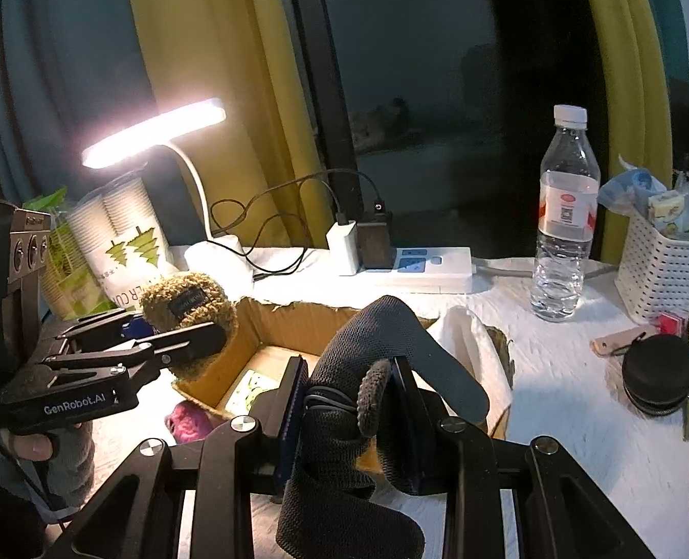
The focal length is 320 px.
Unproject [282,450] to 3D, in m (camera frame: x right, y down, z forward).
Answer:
(-0.016, 0.043, 0.070)

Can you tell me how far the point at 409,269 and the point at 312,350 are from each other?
0.520 feet

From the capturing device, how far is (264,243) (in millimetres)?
632

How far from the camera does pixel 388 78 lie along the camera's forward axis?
63.9 centimetres

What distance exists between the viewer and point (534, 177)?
0.723 meters

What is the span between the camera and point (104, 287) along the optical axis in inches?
16.01

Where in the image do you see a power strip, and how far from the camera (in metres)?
(423,266), 0.388 metres

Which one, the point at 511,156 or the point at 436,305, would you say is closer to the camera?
the point at 436,305

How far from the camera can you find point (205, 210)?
0.420 m

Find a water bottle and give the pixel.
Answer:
(564,233)

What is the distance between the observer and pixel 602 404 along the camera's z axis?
194mm

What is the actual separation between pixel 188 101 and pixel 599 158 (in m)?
0.986

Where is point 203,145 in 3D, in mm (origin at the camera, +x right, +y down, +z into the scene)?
(-260, -246, 502)

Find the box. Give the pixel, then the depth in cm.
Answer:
[261,322], 33.2 cm

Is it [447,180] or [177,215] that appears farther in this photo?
[447,180]

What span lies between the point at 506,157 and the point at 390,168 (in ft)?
1.051

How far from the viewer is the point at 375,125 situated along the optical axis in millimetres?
712

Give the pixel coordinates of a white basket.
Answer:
[658,275]

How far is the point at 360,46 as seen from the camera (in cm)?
59.2

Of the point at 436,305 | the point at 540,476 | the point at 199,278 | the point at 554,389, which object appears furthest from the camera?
the point at 436,305

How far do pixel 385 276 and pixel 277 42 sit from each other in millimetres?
431

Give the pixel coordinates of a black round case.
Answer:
(658, 374)

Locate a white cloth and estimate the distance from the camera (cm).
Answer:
[474,351], 19.8 cm
